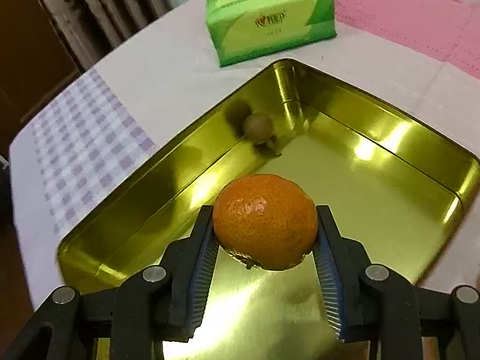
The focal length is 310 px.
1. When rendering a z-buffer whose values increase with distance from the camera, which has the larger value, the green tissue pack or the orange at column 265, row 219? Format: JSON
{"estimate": "the green tissue pack"}
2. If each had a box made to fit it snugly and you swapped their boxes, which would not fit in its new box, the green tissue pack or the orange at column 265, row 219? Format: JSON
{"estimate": "the green tissue pack"}
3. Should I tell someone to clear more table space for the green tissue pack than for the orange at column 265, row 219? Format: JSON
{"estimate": "yes"}
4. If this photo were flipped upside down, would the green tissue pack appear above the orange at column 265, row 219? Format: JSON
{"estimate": "no"}
